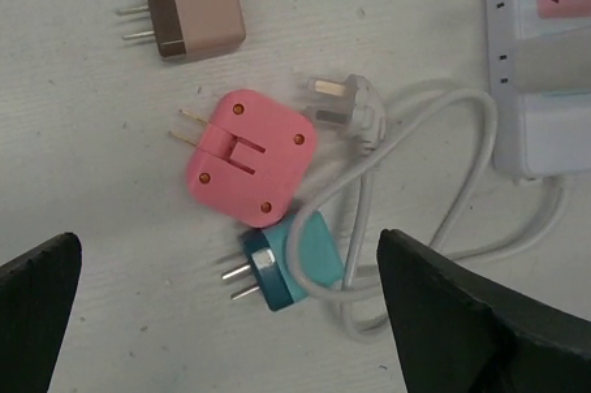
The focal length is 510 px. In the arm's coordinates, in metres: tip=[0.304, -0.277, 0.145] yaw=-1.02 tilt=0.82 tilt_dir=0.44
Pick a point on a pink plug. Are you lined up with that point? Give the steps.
Pink plug: at (251, 159)
Where the gripper would land if lowered vertically: (212, 197)
Gap right in the picture: about 0.020 m
Gap up in the picture: about 0.019 m
Picture right, in the arm's axes = (cos(yaw), sin(yaw)) = (cos(-1.02), sin(-1.02)) = (0.523, -0.852)
Picture up, in the arm's axes = (-sin(yaw), cos(yaw)) = (0.852, 0.523)
Move = gap right * picture right + gap up * picture up = 0.020 * (0.523, -0.852) + 0.019 * (0.852, 0.523) = (0.027, -0.007) m
Target = tip + move = (0.304, -0.277) + (0.027, -0.007) = (0.331, -0.284) m
Length of the move = sqrt(0.027^2 + (-0.007)^2) = 0.028 m
Lined up (within 0.02 m)? 0.028 >= 0.02, so no
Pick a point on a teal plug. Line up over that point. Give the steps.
Teal plug: at (263, 246)
Where the gripper would land if lowered vertically: (212, 197)
Gap right in the picture: about 0.026 m
Gap up in the picture: about -0.026 m
Picture right, in the arm's axes = (cos(yaw), sin(yaw)) = (cos(-1.02), sin(-1.02)) = (0.523, -0.852)
Picture up, in the arm's axes = (-sin(yaw), cos(yaw)) = (0.852, 0.523)
Move = gap right * picture right + gap up * picture up = 0.026 * (0.523, -0.852) + (-0.026) * (0.852, 0.523) = (-0.009, -0.036) m
Target = tip + move = (0.304, -0.277) + (-0.009, -0.036) = (0.295, -0.313) m
Length of the move = sqrt((-0.009)^2 + (-0.036)^2) = 0.037 m
Lined up before the move (within 0.02 m)? 0.037 >= 0.02, so no
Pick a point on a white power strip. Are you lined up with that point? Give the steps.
White power strip: at (552, 133)
Where the gripper would land if lowered vertically: (212, 197)
Gap right in the picture: about 0.189 m
Gap up in the picture: about 0.036 m
Picture right, in the arm's axes = (cos(yaw), sin(yaw)) = (cos(-1.02), sin(-1.02)) = (0.523, -0.852)
Picture up, in the arm's axes = (-sin(yaw), cos(yaw)) = (0.852, 0.523)
Move = gap right * picture right + gap up * picture up = 0.189 * (0.523, -0.852) + 0.036 * (0.852, 0.523) = (0.130, -0.142) m
Target = tip + move = (0.304, -0.277) + (0.130, -0.142) = (0.434, -0.419) m
Length of the move = sqrt(0.130^2 + (-0.142)^2) = 0.193 m
Lined up (within 0.02 m)? 0.193 >= 0.02, so no
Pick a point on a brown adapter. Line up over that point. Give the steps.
Brown adapter: at (193, 8)
Where the gripper would land if lowered vertically: (212, 197)
Gap right in the picture: about -0.011 m
Gap up in the picture: about 0.093 m
Picture right, in the arm's axes = (cos(yaw), sin(yaw)) = (cos(-1.02), sin(-1.02)) = (0.523, -0.852)
Picture up, in the arm's axes = (-sin(yaw), cos(yaw)) = (0.852, 0.523)
Move = gap right * picture right + gap up * picture up = -0.011 * (0.523, -0.852) + 0.093 * (0.852, 0.523) = (0.073, 0.058) m
Target = tip + move = (0.304, -0.277) + (0.073, 0.058) = (0.377, -0.219) m
Length of the move = sqrt(0.073^2 + 0.058^2) = 0.093 m
Lined up before the move (within 0.02 m)? 0.093 >= 0.02, so no
